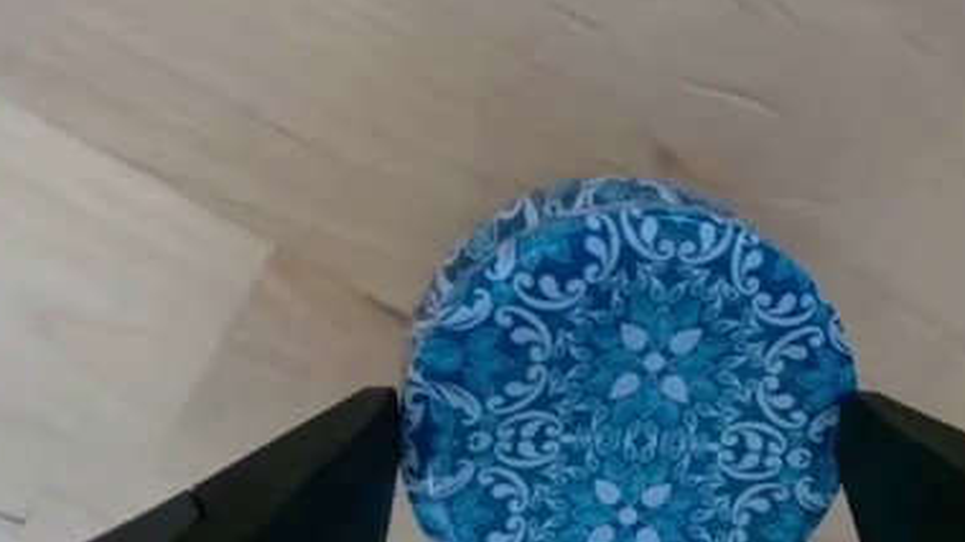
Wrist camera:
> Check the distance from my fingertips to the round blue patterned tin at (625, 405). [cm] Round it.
1
